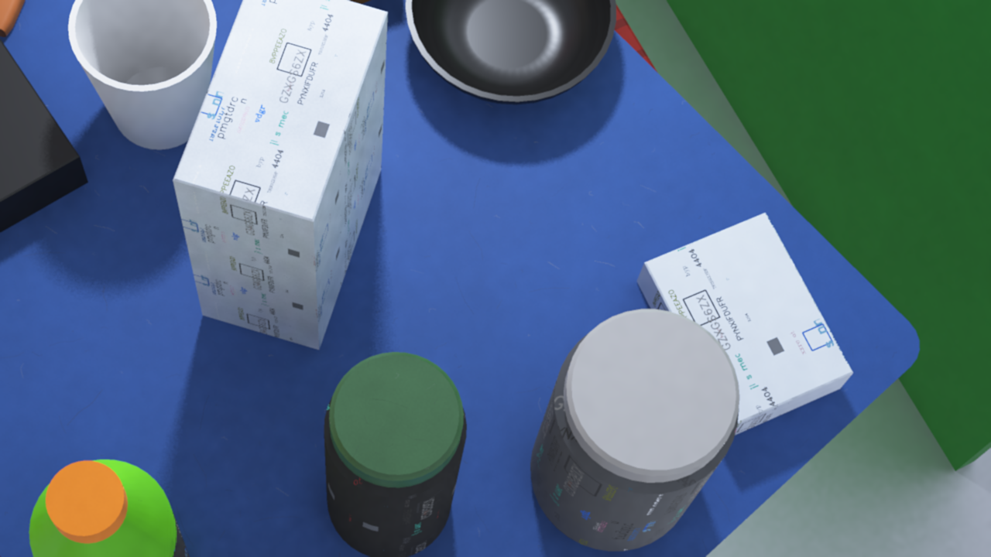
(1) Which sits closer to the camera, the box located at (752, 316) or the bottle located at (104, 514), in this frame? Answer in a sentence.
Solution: Of the box located at (752, 316) and the bottle located at (104, 514), the shallower in depth is the bottle.
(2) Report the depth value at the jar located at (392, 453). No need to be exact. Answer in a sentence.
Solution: The z-distance from the camera to the jar located at (392, 453) is 75 cm.
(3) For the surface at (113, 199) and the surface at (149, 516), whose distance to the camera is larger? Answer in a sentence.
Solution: Comparing how far the surface at (113, 199) and the surface at (149, 516) are from the camera, the farther is the surface at (113, 199).
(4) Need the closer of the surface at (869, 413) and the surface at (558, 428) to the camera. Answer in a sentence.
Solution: Comparing the surface at (869, 413) and the surface at (558, 428), the smaller distance from the camera belongs to the surface at (558, 428).
